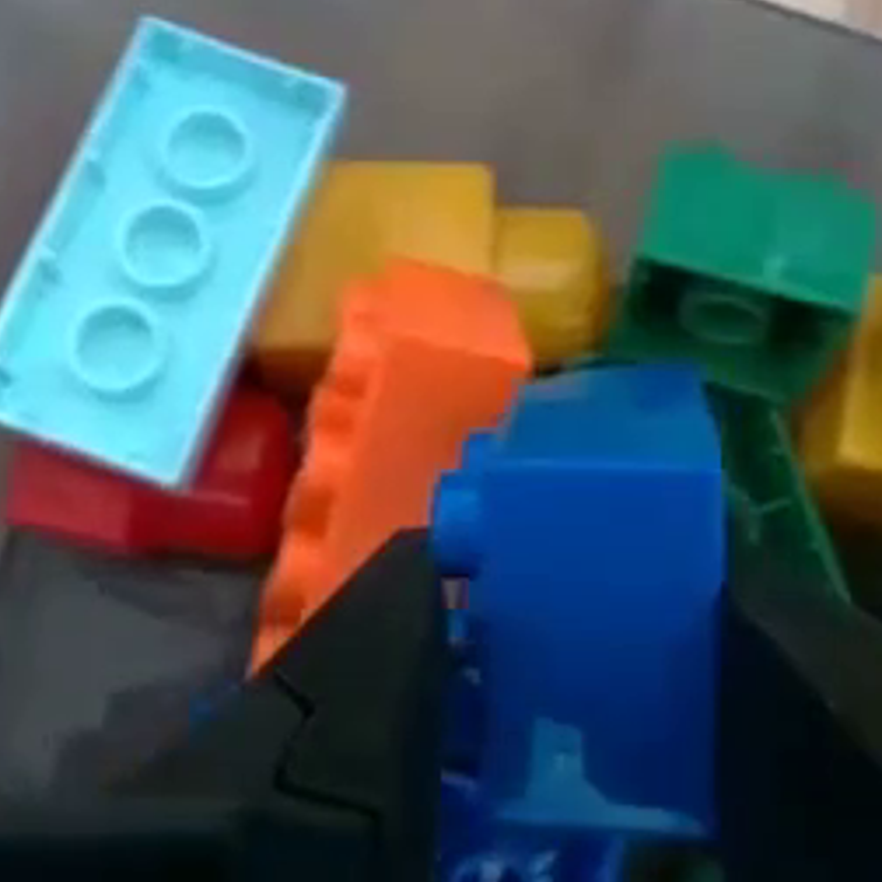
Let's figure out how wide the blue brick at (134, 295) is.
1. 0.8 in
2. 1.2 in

2. 1.2 in

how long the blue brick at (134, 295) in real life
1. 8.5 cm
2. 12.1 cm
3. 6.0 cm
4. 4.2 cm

3. 6.0 cm

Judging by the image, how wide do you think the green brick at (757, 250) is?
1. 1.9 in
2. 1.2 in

2. 1.2 in

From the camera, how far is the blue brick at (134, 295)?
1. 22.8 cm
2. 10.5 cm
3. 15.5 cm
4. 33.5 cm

3. 15.5 cm

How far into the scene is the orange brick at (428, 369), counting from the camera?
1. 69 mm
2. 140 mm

2. 140 mm

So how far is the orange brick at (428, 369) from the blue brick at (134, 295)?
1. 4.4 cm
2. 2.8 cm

1. 4.4 cm

